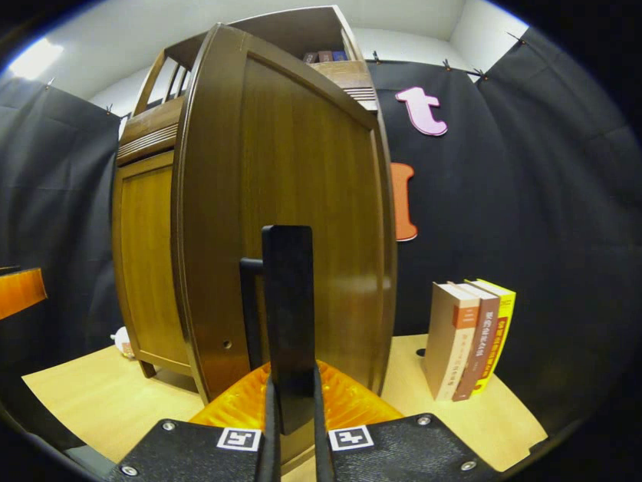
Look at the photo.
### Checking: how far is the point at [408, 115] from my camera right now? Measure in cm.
Approx. 25.2 cm.

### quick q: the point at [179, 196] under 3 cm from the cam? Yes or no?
No.

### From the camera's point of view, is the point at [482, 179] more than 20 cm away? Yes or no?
Yes.

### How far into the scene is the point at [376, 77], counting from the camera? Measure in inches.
Approx. 10.1 in.

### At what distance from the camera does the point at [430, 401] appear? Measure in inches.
Approx. 4.7 in.

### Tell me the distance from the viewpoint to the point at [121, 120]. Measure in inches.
Approx. 10.3 in.

